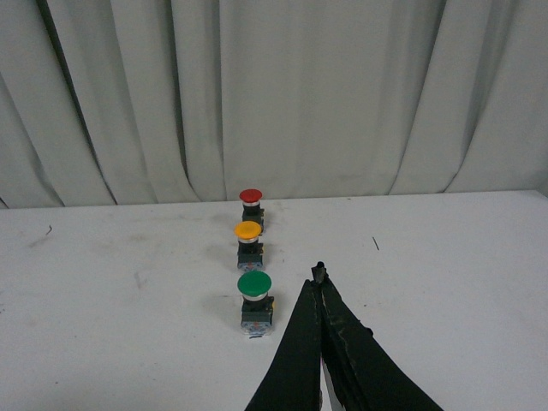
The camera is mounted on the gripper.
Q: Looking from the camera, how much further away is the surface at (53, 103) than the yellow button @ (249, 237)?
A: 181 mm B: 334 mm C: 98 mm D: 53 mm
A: C
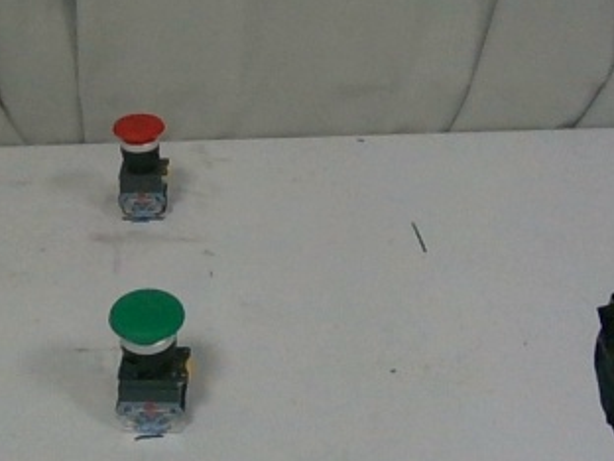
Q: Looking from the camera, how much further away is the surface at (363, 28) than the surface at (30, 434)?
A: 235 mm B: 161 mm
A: A
